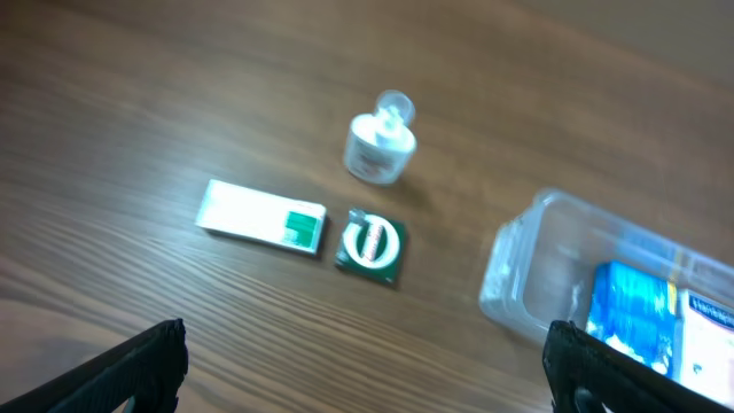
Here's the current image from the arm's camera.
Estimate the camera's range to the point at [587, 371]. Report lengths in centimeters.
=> 8
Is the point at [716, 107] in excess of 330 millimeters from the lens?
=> Yes
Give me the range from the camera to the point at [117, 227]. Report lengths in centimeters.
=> 38
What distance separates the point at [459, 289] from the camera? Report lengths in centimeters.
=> 41
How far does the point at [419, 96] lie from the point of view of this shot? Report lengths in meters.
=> 0.49
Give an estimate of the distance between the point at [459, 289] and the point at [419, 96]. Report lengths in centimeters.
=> 25
